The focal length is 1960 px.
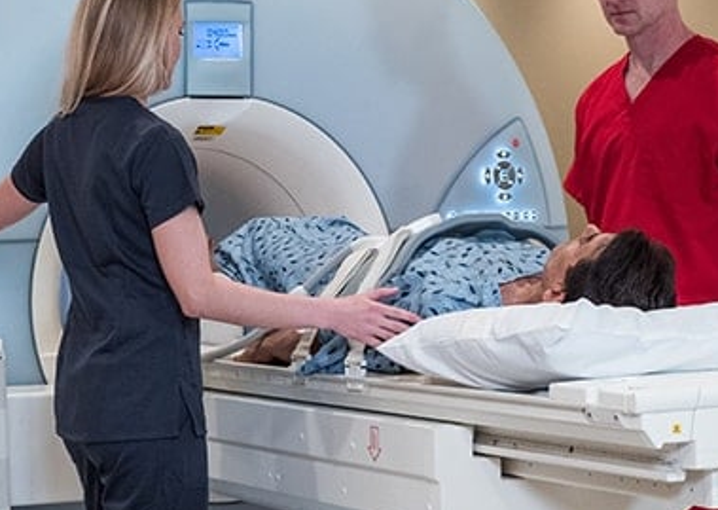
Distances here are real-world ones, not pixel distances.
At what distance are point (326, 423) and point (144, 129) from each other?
497 millimetres

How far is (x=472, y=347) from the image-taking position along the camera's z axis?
2567 mm

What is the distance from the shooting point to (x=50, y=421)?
10.8 ft

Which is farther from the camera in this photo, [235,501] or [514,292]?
[235,501]

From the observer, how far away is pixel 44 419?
3301 millimetres

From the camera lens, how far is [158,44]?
2.75 meters

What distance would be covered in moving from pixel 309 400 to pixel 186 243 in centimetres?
38

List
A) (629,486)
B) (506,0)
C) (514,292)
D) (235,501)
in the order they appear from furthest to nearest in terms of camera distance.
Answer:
(506,0), (235,501), (514,292), (629,486)

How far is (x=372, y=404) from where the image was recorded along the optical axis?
275cm

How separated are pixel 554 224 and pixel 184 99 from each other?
0.91m

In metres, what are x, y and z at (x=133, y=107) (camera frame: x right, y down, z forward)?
(-0.32, -0.21, 2.75)

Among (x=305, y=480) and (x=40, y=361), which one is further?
(x=40, y=361)

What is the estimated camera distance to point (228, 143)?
3.72 m

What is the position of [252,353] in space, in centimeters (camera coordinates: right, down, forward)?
(-18, 17, 330)

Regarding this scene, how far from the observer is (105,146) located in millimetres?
2710

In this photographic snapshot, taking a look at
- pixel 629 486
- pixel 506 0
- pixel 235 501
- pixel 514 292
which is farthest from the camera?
pixel 506 0

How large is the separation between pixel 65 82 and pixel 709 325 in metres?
0.96

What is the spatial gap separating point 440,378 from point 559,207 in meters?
1.47

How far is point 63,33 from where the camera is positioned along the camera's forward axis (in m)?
3.47

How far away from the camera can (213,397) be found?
315 cm

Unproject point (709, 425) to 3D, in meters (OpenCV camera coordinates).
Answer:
(0.42, 0.20, 2.35)

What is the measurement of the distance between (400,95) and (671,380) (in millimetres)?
1498

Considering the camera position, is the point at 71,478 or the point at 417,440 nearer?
the point at 417,440
